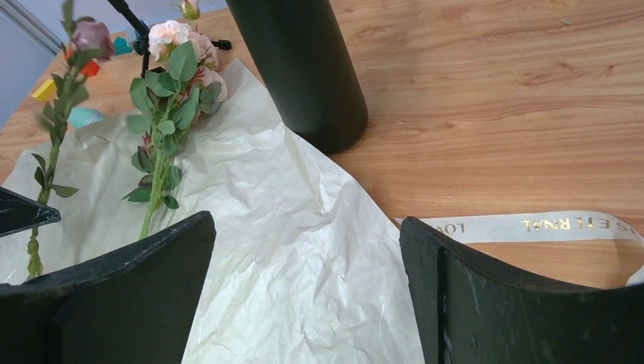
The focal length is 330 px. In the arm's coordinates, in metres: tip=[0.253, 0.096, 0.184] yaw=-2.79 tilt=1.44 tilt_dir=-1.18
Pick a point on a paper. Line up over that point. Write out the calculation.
Paper: at (304, 302)
Going straight down, the gripper lands at: (365, 296)
Gap right in the image: about -0.055 m
Gap up in the image: about -0.003 m
Image right, in the arm's axes = (cos(yaw), sin(yaw)) = (cos(-2.79), sin(-2.79)) = (-0.939, -0.344)
Image up, in the arm's axes = (-sin(yaw), cos(yaw)) = (0.344, -0.939)
Move = gap right * image right + gap up * image up = -0.055 * (-0.939, -0.344) + (-0.003) * (0.344, -0.939) = (0.051, 0.022) m
New position = tip + move = (0.253, 0.096) + (0.051, 0.022) = (0.304, 0.118) m
Distance to move = sqrt(0.051^2 + 0.022^2) = 0.056 m
Already lined up (within 0.02 m)? 0.056 >= 0.02, so no
